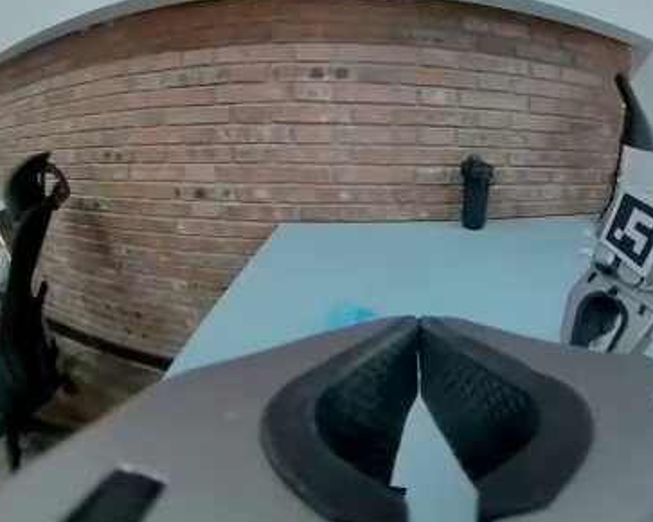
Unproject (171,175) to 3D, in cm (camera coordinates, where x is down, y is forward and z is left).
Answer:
(-24.7, 86.3, 52.1)

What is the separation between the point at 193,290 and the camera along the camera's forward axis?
1058 mm

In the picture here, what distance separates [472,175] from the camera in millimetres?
632

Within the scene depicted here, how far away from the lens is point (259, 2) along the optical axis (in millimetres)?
574

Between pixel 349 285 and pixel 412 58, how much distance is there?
0.63 m

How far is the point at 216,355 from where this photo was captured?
0.40 meters

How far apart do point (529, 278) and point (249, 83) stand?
886 mm

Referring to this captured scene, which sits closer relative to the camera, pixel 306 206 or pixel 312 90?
pixel 312 90

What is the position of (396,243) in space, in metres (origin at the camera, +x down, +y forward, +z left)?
(-0.040, 0.687, -0.177)

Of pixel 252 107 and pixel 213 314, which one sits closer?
pixel 213 314

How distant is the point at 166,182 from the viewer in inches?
34.56

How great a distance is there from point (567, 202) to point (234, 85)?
1183 mm

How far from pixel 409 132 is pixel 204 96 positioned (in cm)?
63.3

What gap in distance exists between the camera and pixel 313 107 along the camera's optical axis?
2.280 ft

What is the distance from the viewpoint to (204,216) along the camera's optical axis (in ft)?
2.98

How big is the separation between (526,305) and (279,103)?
30.95 inches

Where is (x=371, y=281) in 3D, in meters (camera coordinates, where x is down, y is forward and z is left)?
(0.042, 0.546, -0.087)

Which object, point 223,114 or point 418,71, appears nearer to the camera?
point 418,71

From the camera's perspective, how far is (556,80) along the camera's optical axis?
509 millimetres

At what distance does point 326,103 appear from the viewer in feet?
2.25

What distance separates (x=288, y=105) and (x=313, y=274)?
48.2cm
